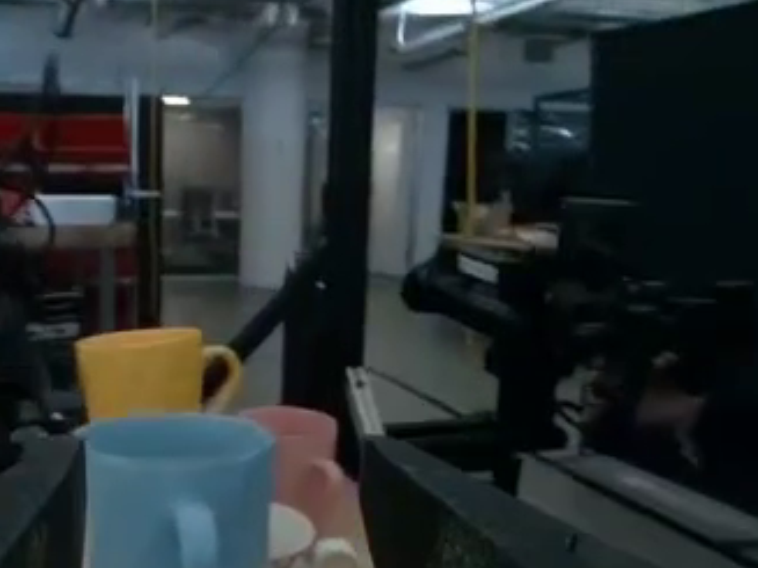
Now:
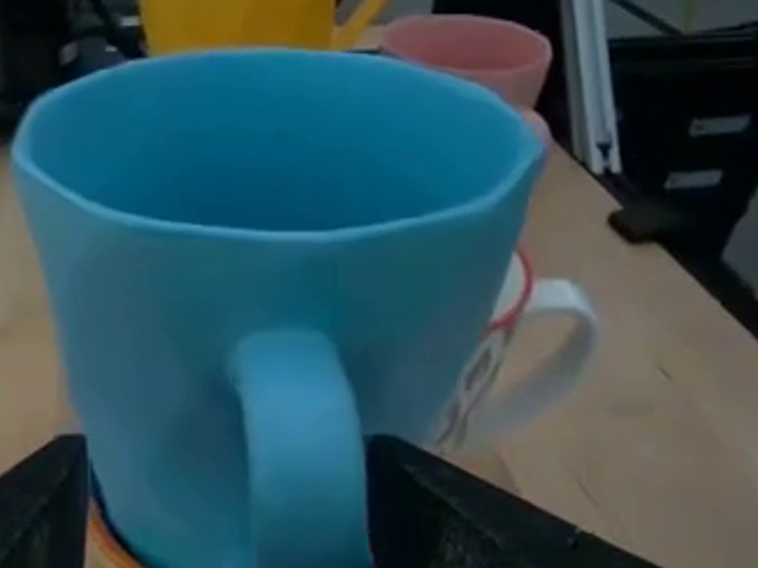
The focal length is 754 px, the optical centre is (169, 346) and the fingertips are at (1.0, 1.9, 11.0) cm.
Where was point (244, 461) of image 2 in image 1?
[178, 555]
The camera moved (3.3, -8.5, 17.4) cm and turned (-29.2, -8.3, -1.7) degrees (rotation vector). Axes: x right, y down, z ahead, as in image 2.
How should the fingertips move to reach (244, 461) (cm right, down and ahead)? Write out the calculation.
Same point in image 1: (178, 555)
Lens distortion: small
With the camera's turn undone = (178, 555) rotated by (29.2, 8.3, 1.7) degrees = (290, 163)
Disparity in y = 163 - 461 = -298 px
Pixels from centre = 163 - 346 = -183 px
Depth = (focal length * move down - pixels from centre * move ahead) / disparity = (754 * (-8.5) - (-183) * 17.4) / (-298) = (-6409 - (-3184.2)) / (-298) = -3224.8 / (-298) = 10.8 cm
Right of the camera = (x - centre x) * depth / focal length = (244 - 169) * 10.8 / 754 = 1.1 cm
Down from the camera = (y - centre y) * depth / focal length = (461 - 346) * 10.8 / 754 = 1.6 cm
Offset = (right, down, depth) - fingertips = (1.1, 1.6, 10.8) - (1.0, 1.9, 11.0) = (0.1, -0.3, -0.2) cm
Between the fingers? yes
